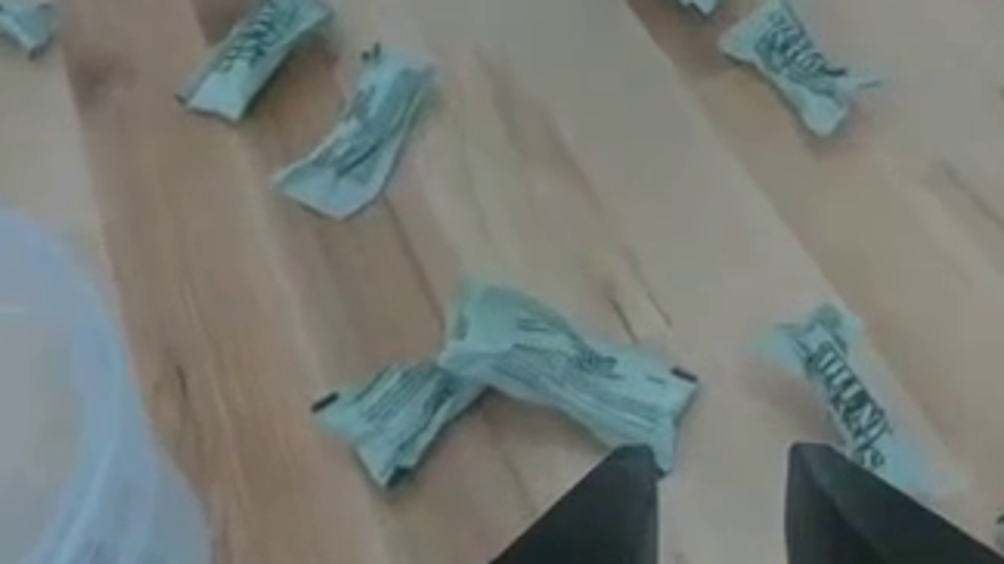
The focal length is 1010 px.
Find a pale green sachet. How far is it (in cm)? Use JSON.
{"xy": [515, 348], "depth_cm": 24.2}
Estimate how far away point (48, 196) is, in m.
0.292
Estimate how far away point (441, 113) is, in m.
0.309
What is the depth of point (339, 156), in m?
0.291
